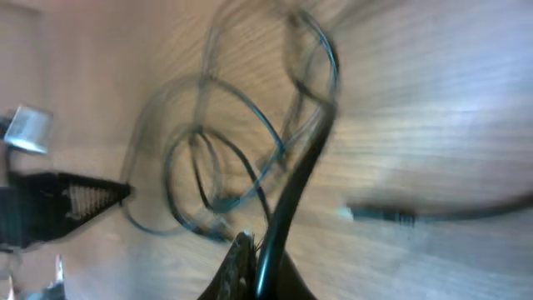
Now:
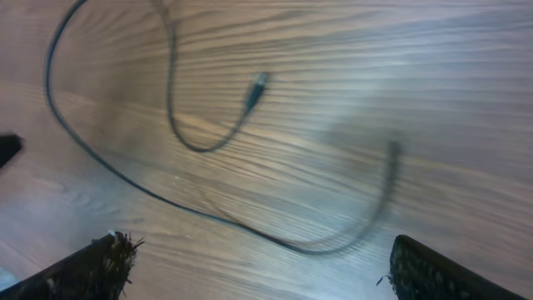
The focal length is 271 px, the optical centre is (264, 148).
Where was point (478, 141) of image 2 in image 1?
out of view
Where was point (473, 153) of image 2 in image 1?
out of view
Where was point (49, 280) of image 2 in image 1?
on the gripper
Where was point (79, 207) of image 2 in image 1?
[132, 257]
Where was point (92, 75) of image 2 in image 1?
[129, 121]
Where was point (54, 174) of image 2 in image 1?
[113, 225]
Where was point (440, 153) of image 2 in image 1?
out of view
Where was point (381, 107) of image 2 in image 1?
[418, 39]
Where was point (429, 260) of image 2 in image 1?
on the gripper
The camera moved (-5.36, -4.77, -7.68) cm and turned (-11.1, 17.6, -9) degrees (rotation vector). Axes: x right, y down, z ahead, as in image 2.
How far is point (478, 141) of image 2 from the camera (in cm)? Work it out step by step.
In image 1: out of view, so can't triangulate
Depth by eye ≈ 21.6 cm
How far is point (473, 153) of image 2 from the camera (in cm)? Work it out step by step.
In image 1: out of view, so can't triangulate
Depth by eye ≈ 21.9 cm
